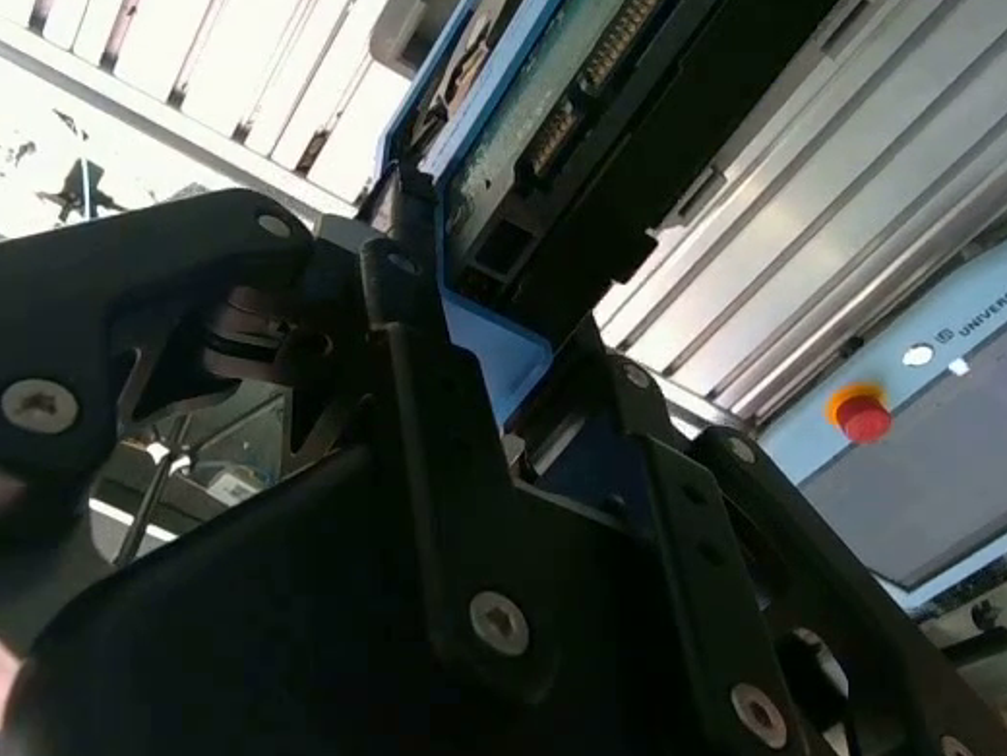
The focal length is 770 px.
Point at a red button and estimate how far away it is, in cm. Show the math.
Pixel: (862, 415)
Edge pixels: (854, 398), (875, 440)
Size in the image = sqrt((875 - 854)^2 + (440 - 398)^2) = 47 px
True size: about 2.9 cm
Depth = focal length * true size / size in the image = 770 * 2.9 / 47 = 47.5 cm
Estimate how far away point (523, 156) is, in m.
0.126
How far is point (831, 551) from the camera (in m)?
0.105
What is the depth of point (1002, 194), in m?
0.447
